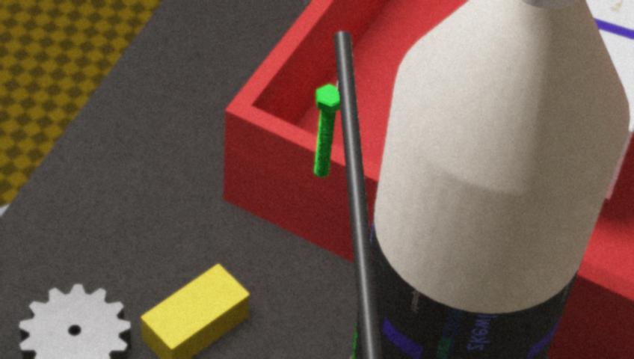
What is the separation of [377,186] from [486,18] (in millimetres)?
228

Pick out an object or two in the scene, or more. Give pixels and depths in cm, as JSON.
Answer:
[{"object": "gear", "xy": [75, 327], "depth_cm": 71.3}]

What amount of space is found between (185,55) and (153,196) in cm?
10.6

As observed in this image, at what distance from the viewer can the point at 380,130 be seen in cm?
82.3

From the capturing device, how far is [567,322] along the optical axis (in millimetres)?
711

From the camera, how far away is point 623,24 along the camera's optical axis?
0.75 m

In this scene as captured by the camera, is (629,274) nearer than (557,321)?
No

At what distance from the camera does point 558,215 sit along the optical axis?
522 mm

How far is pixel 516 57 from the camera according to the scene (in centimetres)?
48.8

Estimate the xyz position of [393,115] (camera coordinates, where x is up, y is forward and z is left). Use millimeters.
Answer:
(24, 536, -29)

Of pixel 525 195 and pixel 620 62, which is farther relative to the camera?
pixel 620 62

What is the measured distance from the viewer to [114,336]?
0.71m

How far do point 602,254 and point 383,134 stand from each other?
14.0cm

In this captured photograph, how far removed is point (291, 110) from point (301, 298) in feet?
0.37

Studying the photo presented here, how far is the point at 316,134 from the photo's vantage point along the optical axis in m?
0.82

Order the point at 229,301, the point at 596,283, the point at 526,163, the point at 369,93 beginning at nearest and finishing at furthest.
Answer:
the point at 526,163, the point at 596,283, the point at 229,301, the point at 369,93

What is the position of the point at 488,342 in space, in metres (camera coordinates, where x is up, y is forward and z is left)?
(-0.066, 0.586, -0.070)

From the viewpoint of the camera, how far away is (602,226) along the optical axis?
791 millimetres
